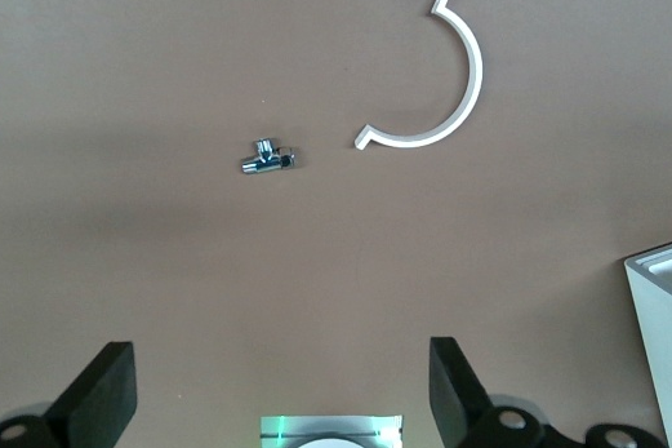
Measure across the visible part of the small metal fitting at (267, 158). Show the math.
Physical size: about 3.8 cm
Opposite edges: (265, 138), (269, 171)
Size in pixels = sqrt((269 - 265)^2 + (171 - 138)^2) = 33 px
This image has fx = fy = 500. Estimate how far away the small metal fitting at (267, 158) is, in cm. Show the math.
Depth = focal length * physical size / size in pixels = 500 * 3.8 / 33 = 57.6 cm
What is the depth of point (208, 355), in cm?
64.0
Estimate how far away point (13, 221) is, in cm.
59.2
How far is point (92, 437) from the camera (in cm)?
12.3
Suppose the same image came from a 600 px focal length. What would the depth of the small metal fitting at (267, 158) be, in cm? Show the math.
Depth = focal length * physical size / size in pixels = 600 * 3.8 / 33 = 69.1 cm
